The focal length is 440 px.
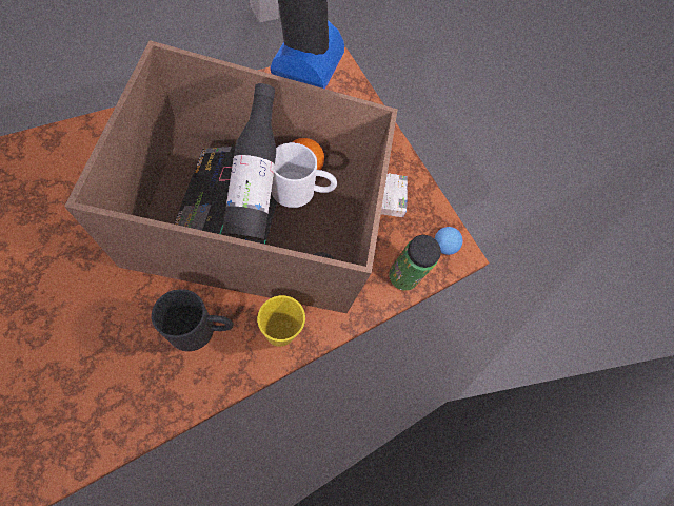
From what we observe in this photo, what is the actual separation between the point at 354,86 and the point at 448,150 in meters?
0.933

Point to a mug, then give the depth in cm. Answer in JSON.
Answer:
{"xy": [183, 318], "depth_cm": 76.6}

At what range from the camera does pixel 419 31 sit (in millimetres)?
2093

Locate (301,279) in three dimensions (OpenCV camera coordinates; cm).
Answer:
(-5.2, 4.1, 68.3)

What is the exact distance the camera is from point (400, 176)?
2.983ft

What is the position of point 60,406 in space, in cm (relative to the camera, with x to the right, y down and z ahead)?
(-41.0, 22.9, 69.9)

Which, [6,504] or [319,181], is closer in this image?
[6,504]

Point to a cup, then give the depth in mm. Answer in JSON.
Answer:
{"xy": [281, 319], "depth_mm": 786}

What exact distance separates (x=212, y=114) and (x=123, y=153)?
0.194 meters

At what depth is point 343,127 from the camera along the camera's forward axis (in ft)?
2.572

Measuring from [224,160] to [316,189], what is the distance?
18.0 centimetres

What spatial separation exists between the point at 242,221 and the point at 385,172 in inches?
8.96

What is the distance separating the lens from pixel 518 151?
189.7cm

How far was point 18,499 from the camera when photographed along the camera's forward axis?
2.132 ft

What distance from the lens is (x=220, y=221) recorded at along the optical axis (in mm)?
742

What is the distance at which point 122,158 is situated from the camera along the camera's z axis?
2.272 ft

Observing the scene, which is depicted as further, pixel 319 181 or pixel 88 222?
pixel 319 181

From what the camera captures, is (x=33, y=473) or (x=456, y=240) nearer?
(x=33, y=473)

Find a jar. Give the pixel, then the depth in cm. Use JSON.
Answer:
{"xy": [415, 263], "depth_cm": 72.2}

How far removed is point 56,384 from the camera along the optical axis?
710mm
